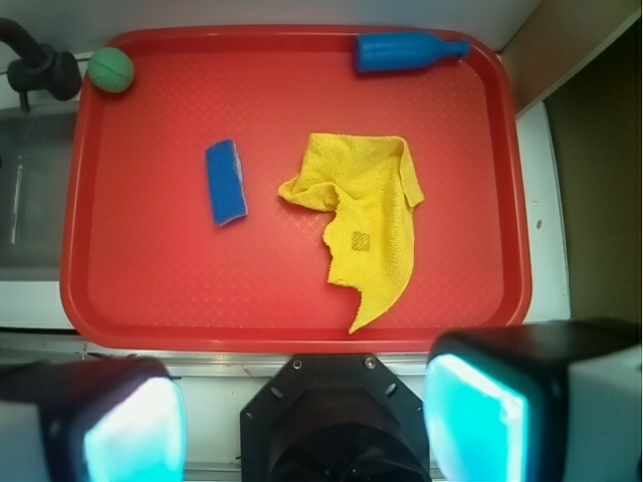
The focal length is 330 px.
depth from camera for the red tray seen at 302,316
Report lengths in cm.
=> 28.4
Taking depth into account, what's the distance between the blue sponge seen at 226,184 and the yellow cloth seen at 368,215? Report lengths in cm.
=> 12.3
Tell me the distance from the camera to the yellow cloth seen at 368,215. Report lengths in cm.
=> 28.2
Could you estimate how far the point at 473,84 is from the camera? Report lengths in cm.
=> 31.1
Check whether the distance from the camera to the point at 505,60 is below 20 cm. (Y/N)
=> N
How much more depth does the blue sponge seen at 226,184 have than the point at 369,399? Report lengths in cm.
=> 3.9
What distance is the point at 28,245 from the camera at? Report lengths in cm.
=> 29.3
